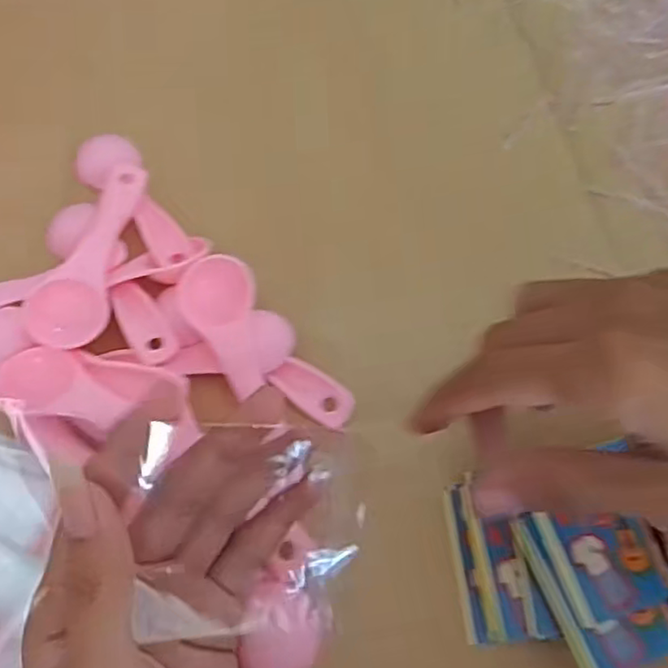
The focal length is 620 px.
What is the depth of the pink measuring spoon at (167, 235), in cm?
34.7
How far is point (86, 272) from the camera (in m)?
0.309
